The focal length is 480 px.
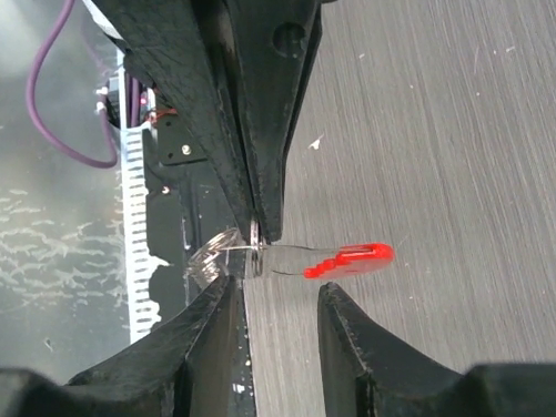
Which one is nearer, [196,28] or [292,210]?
[196,28]

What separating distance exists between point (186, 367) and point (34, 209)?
55.7cm

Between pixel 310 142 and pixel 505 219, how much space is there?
225 millimetres

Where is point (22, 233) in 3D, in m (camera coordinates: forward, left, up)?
(0.561, 0.298, -0.030)

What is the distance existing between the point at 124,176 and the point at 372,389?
539mm

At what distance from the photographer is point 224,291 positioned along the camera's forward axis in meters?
0.130

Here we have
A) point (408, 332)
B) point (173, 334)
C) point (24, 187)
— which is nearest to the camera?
point (173, 334)

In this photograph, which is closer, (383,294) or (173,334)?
(173,334)

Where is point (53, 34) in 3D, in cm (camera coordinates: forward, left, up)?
(63.0, 28.9, 22.3)

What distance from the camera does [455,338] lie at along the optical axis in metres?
0.472

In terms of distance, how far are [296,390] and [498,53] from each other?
43.4 centimetres

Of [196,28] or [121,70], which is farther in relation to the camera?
[121,70]

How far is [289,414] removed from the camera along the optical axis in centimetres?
47.3

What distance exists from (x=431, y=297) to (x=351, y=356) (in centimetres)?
43.1

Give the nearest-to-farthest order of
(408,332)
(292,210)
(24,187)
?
(408,332), (292,210), (24,187)

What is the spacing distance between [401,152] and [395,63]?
0.109m

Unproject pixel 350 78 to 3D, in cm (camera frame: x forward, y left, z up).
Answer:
(56.3, -8.4, 15.1)

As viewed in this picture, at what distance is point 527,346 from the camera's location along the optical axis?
461 mm

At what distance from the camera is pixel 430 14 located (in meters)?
0.571

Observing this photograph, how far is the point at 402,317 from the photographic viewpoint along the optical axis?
0.484m

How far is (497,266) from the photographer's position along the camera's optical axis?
0.485 m

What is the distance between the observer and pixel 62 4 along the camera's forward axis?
2.114ft

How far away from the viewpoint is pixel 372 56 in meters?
0.567
